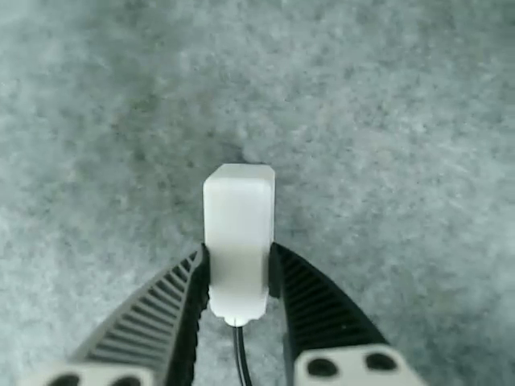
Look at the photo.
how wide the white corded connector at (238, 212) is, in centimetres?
2.2 cm
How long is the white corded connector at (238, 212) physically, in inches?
2.3 in
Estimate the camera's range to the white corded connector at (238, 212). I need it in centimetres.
11.5 cm
